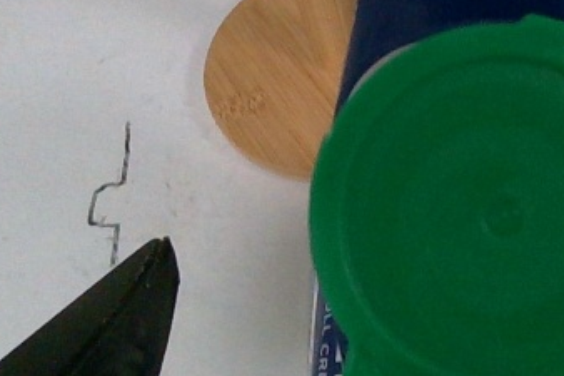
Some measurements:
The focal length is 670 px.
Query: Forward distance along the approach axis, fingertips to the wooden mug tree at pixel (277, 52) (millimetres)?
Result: Still 204 millimetres.
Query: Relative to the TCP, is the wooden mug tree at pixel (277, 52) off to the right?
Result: no
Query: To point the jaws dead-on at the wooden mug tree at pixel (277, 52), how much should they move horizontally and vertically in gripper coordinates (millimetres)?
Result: The gripper should go 54 millimetres to the left and 65 millimetres down.
